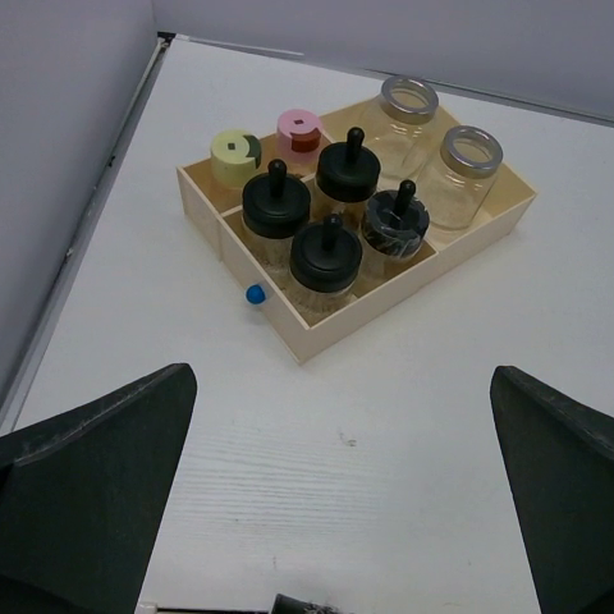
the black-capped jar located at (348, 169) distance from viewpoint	48 cm
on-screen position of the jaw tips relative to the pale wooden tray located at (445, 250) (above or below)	Below
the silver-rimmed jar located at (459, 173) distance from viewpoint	53 cm
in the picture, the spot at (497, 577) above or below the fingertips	Below
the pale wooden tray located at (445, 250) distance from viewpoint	51 cm
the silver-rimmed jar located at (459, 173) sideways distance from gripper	Right: 11 cm
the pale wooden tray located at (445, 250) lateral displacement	Right: 9 cm
